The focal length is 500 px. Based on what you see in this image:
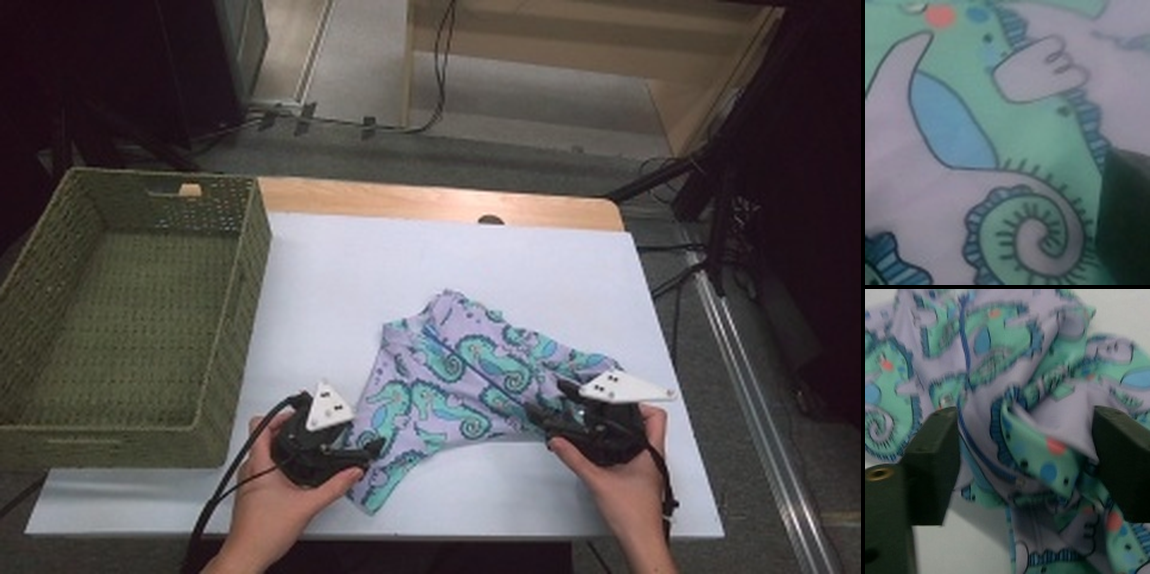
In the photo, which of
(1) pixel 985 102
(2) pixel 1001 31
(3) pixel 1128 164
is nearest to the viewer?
(3) pixel 1128 164

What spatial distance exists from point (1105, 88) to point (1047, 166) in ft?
0.108

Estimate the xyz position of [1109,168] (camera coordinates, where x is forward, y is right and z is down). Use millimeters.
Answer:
(98, 19, 5)

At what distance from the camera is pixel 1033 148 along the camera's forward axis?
0.111 metres

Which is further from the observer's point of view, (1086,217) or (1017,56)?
(1017,56)

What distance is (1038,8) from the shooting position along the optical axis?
0.152 m

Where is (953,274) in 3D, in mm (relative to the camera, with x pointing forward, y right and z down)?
(91, -10, 24)

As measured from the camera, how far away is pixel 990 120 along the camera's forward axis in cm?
11.5

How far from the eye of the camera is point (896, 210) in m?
0.096

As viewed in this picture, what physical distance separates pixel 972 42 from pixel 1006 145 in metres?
0.036

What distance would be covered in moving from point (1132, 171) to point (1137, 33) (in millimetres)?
74

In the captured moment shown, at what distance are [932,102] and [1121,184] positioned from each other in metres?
0.046

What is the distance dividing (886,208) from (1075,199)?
39 millimetres

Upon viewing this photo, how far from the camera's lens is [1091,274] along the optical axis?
9.9 centimetres

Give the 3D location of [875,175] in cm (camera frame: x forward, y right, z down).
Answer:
(10.0, -2.7, 0.7)

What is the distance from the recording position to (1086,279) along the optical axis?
0.098 metres

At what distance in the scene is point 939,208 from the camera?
0.098 metres

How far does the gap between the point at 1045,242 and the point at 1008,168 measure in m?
0.017

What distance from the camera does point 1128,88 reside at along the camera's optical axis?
0.436 feet

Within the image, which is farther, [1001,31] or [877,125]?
[1001,31]

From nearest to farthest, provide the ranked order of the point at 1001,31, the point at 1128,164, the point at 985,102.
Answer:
the point at 1128,164 → the point at 985,102 → the point at 1001,31

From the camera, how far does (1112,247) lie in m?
0.097
